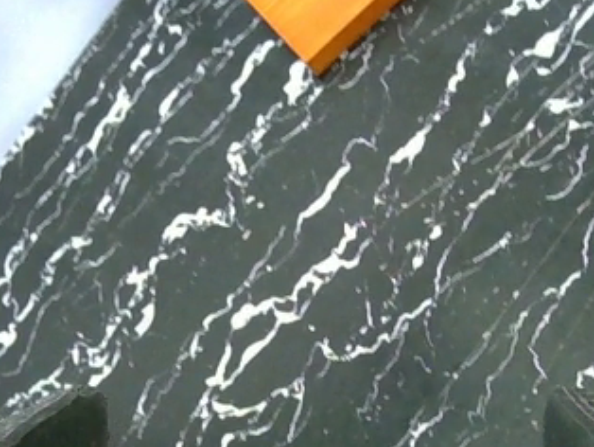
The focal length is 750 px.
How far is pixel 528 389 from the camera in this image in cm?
39.7

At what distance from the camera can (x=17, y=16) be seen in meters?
0.730

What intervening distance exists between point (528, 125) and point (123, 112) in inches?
14.42

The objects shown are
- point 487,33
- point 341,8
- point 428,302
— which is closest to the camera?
point 428,302

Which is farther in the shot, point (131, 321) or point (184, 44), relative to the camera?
point (184, 44)

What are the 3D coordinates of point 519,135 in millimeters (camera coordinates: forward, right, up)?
(470, 141, 55)

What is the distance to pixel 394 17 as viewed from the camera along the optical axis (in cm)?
56.7

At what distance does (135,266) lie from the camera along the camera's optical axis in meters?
0.594

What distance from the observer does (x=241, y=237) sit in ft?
1.810

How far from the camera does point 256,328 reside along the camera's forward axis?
20.07 inches

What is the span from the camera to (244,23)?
0.649m

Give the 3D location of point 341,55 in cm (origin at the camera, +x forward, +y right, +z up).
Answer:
(57.7, 3.4, 12.4)

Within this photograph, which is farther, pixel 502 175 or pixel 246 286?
pixel 246 286

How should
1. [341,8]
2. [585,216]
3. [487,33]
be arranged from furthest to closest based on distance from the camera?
[341,8], [487,33], [585,216]

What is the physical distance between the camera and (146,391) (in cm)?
53.5

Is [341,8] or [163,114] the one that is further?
[163,114]

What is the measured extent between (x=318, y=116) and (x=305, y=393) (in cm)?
20.9

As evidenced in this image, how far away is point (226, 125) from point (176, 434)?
24.5 cm

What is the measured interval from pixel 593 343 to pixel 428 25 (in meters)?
0.267

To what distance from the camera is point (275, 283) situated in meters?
0.517

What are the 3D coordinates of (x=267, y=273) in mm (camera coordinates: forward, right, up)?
(525, -20, -36)

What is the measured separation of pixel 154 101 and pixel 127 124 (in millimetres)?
31

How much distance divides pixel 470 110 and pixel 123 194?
29.7 centimetres
